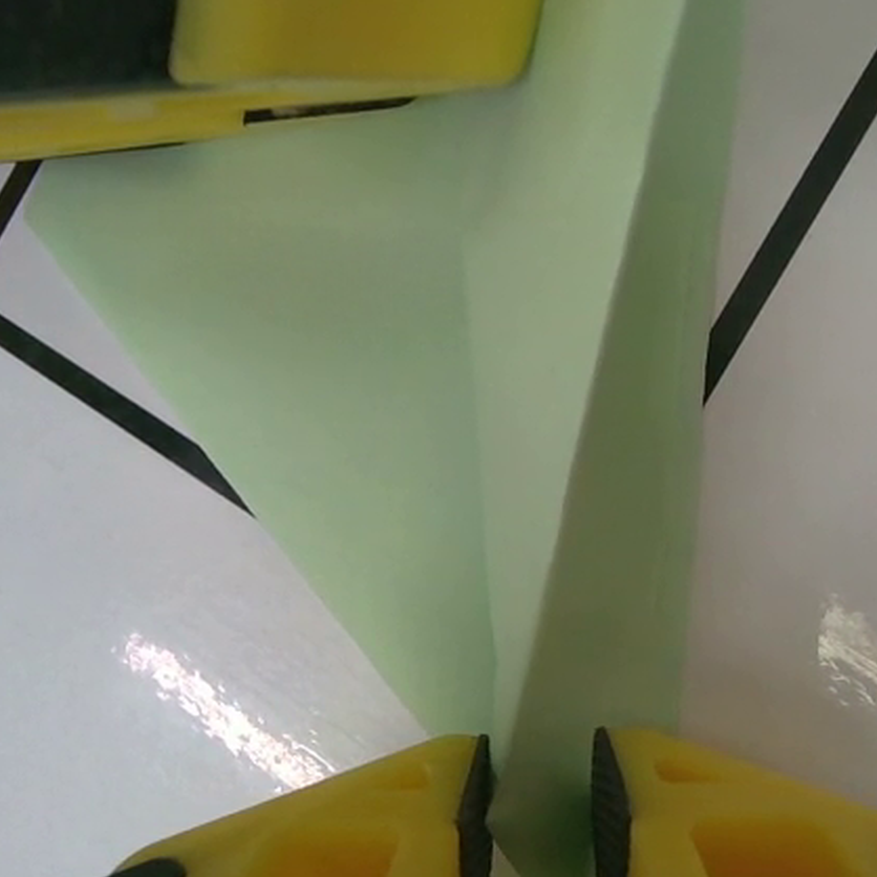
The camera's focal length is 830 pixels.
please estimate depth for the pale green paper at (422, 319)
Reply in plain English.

The estimated depth of the pale green paper at (422, 319) from the camera is 10.5 centimeters.

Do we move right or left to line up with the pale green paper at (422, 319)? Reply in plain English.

Compared with the jaws, the pale green paper at (422, 319) is off to the left.

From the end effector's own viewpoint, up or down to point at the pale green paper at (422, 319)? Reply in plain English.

In the gripper's camera frame, the direction toward the pale green paper at (422, 319) is up.

